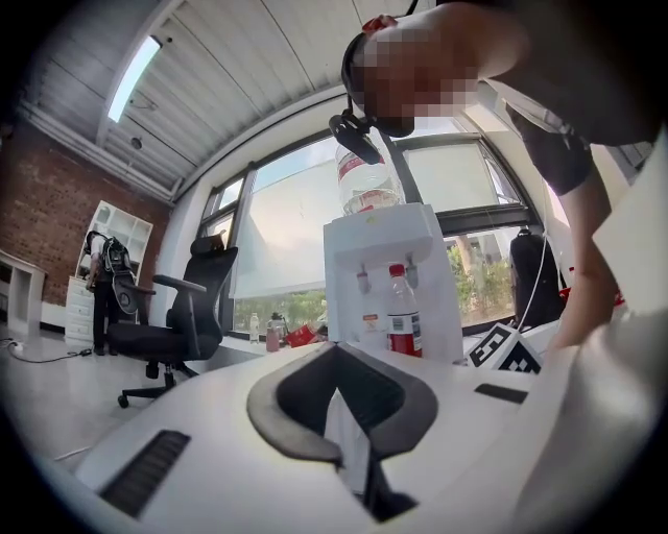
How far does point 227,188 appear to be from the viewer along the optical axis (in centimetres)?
210.2

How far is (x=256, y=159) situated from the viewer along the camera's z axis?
5.892ft

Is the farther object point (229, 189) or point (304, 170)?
point (229, 189)

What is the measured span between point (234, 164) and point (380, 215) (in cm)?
250.8

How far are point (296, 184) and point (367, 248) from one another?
55.46 inches

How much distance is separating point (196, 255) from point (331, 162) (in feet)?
4.656

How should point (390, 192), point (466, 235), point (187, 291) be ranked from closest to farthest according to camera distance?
point (390, 192), point (187, 291), point (466, 235)

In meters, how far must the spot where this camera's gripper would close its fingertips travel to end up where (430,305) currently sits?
0.273

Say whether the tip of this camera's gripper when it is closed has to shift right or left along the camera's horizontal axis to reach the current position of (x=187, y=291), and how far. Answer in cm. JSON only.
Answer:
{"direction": "left", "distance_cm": 58.7}

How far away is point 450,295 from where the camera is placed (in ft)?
0.922

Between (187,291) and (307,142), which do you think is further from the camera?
(307,142)

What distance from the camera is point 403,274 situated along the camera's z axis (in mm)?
304

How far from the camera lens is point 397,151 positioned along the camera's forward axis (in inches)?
41.10

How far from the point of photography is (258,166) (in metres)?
1.846

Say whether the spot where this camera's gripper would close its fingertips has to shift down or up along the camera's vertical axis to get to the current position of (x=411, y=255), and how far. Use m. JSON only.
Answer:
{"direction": "up", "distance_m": 0.081}

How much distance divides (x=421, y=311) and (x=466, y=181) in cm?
120.3

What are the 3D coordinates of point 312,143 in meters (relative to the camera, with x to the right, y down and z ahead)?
(-0.229, -1.471, 1.563)

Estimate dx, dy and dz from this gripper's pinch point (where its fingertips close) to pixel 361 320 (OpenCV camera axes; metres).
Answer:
(0.059, 0.067, 0.233)

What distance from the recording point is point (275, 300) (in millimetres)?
1174

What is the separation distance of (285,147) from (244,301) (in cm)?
190.3

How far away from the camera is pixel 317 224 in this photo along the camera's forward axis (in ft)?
3.941

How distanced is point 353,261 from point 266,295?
104.7 centimetres

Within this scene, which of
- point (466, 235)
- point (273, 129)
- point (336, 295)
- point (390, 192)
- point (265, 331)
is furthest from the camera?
point (273, 129)

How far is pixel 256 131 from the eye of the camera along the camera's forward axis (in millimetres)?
1493

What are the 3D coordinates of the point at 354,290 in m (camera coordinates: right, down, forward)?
(0.053, 0.054, 0.365)

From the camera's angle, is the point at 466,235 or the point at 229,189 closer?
the point at 466,235

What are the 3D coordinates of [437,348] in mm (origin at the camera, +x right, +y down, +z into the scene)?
(215, 166, 264)
